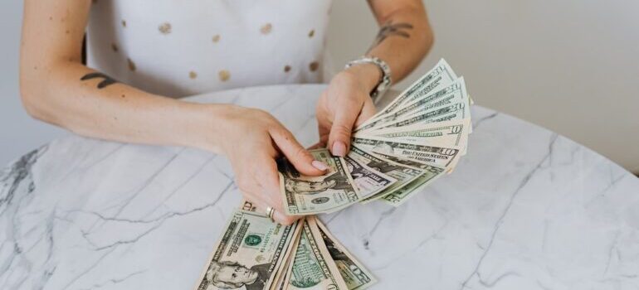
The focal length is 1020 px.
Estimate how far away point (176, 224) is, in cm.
105.9
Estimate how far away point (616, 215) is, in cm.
107.4
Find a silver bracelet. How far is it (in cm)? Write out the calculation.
Location: (382, 80)
Edge pixels: (363, 56), (385, 92)
Size in pixels = sqrt((385 - 363)^2 + (92 - 56)^2) = 42 px
Physical size: about 5.2 cm
Depth = focal length * physical size / size in pixels = 1020 * 5.2 / 42 = 126.3 cm
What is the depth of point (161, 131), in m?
1.151
